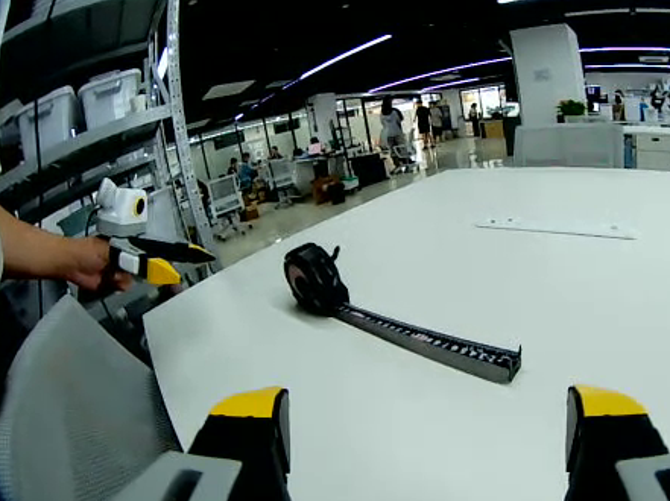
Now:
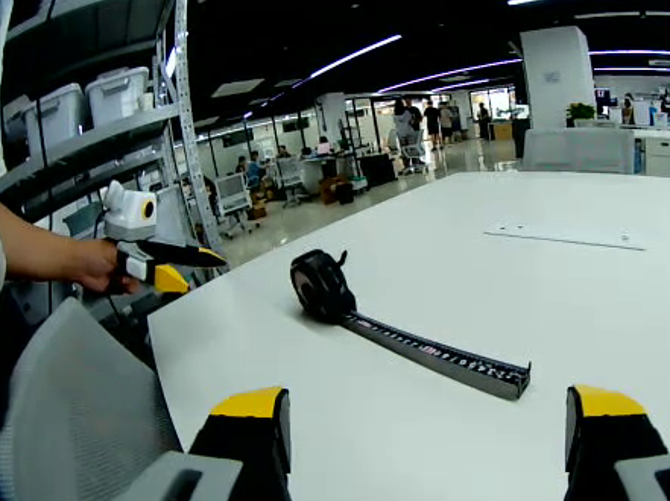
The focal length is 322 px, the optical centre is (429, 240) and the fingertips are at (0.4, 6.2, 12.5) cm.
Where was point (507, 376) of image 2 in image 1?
[498, 359]
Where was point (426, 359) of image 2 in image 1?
[418, 346]
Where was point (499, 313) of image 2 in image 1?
[489, 301]
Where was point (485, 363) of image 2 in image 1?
[476, 348]
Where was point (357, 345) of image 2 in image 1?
[352, 336]
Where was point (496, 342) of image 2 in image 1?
[488, 329]
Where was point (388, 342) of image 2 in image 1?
[381, 331]
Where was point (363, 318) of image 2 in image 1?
[356, 309]
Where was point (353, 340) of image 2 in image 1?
[347, 331]
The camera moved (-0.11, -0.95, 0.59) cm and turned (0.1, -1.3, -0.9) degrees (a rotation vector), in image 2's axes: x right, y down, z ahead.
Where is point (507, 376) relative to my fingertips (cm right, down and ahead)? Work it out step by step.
Match in image 1: (498, 359)
Lens distortion: too large to triangulate
Depth by eye ≈ 24.2 cm
Right of the camera ≈ 6.4 cm
Down from the camera ≈ 11.2 cm
From the fingertips = (right, down, depth) − fingertips = (6.4, 11.2, 24.2) − (0.4, 6.2, 12.5) = (6.0, 5.0, 11.7) cm
Between the fingers? no
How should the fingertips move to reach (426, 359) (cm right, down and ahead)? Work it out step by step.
Match in image 1: (418, 346)
Lens distortion: small
With the camera's turn undone = (418, 346) rotated by (-0.1, 1.3, 0.9) degrees = (424, 346)
Parallax in y = 346 − 359 = -13 px
Pixels from centre = 346 − 240 = 106 px
Depth = (focal length × move down − pixels from centre × move ahead) / parallax = (322 × (-0.95) − 106 × 0.59) / (-13) = (-305.9 − 62.54) / (-13) = -368.44 / (-13) = 28.3 cm
Right of the camera ≈ -0.3 cm
Down from the camera ≈ 11.0 cm
From the fingertips = (right, down, depth) − fingertips = (-0.3, 11.0, 28.3) − (0.4, 6.2, 12.5) = (-0.7, 4.8, 15.8) cm
Between the fingers? no
